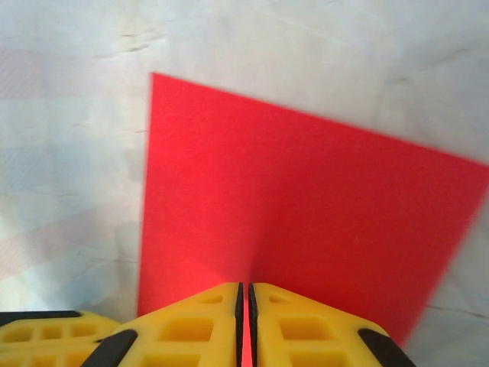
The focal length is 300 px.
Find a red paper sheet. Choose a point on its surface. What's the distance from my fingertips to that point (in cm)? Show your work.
Where the fingertips would meet: at (245, 297), depth ≈ 9.3 cm
Red paper sheet: at (347, 217), depth ≈ 7.4 cm
Ahead = object depth − fingertip depth = 7.4 − 9.3 = -1.9 cm
Right of the fingertips ≈ 2.5 cm
Down from the fingertips ≈ -2.7 cm
Straight-line distance = √(ahead² + right² + down²) = √((-1.9)² + 2.5² + (-2.7)²) = 4.1 cm
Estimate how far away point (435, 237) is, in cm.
6.6
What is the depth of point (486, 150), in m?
0.058
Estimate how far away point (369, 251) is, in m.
0.074
